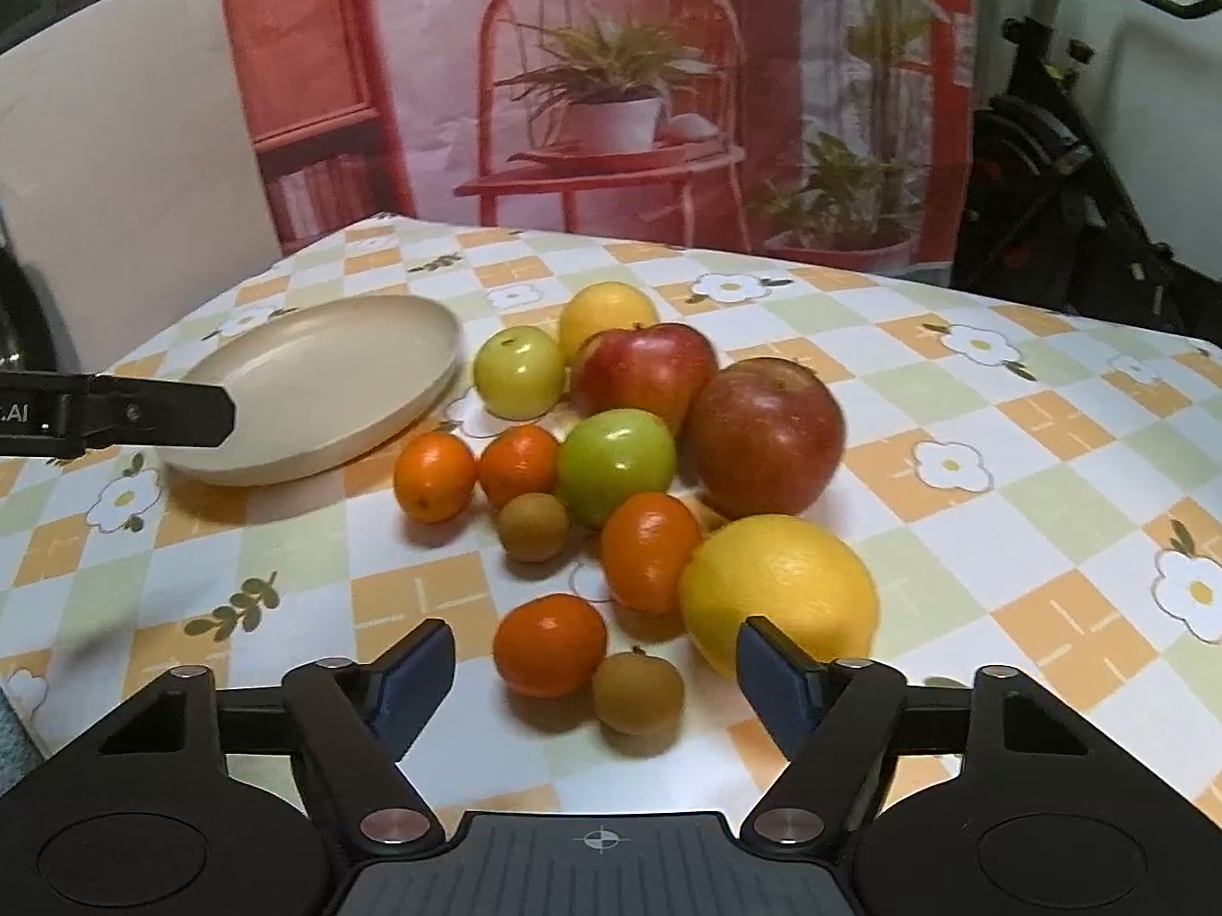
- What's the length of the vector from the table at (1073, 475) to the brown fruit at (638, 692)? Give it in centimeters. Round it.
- Around 24 centimeters
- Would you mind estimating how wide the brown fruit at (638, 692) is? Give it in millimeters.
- Around 28 millimeters
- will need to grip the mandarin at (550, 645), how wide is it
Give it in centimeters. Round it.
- Around 4 centimeters
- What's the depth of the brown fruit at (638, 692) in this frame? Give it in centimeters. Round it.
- Around 19 centimeters
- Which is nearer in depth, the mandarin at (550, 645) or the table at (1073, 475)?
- The mandarin
